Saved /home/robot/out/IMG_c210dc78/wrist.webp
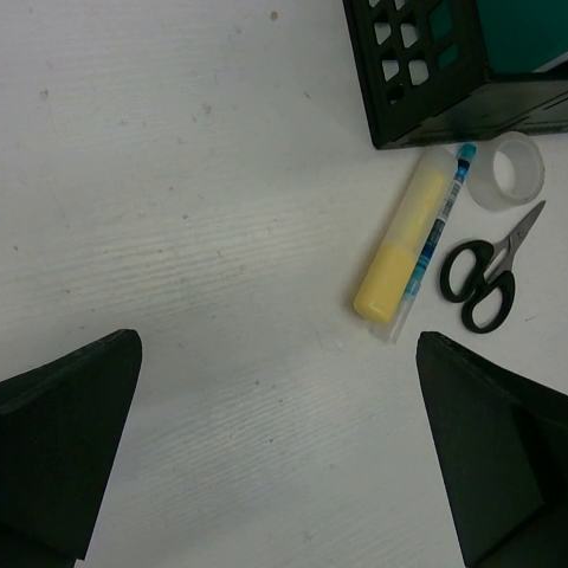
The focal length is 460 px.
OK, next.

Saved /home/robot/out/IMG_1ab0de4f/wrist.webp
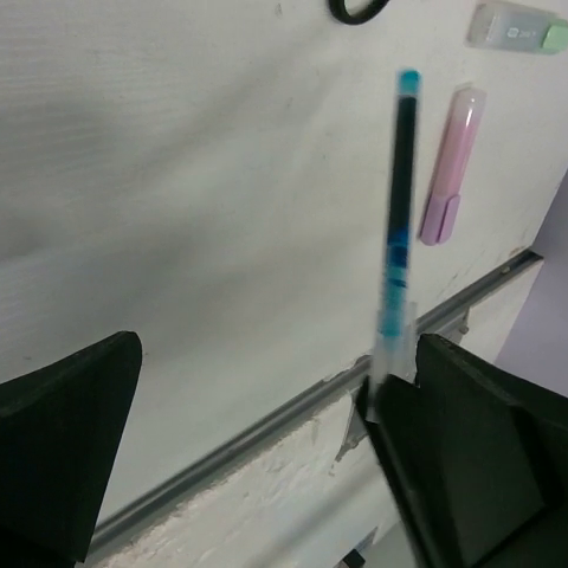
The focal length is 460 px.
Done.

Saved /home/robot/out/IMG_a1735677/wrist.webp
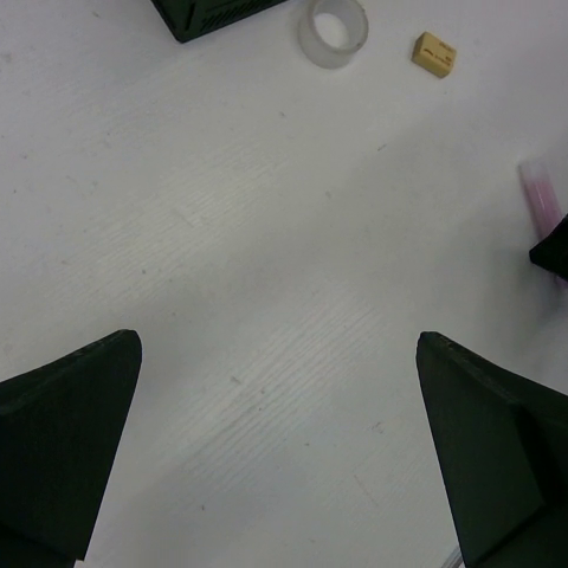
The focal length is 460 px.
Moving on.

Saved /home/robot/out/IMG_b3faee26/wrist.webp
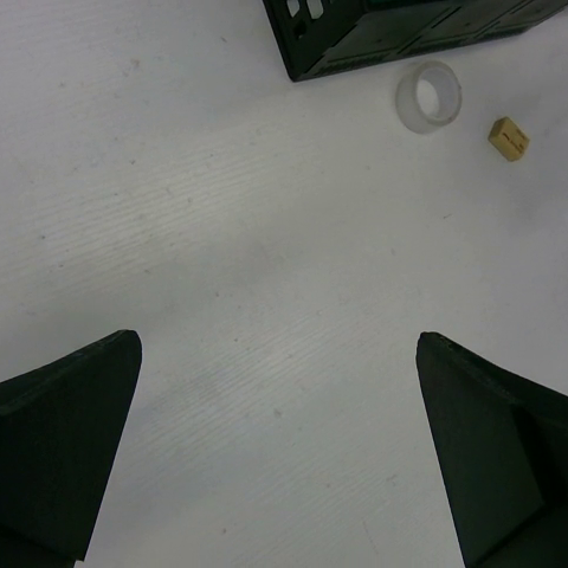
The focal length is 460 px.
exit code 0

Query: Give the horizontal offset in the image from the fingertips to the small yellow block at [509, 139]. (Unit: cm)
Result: 18.5 right
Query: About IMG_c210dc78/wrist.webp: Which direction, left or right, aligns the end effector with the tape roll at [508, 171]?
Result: right
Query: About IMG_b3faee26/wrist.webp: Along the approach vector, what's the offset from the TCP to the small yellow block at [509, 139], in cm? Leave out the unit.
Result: 26.0
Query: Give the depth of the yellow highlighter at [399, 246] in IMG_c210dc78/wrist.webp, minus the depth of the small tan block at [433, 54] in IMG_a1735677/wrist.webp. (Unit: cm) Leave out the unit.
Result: -10.5
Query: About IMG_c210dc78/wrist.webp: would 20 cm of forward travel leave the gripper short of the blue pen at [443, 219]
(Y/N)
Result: N
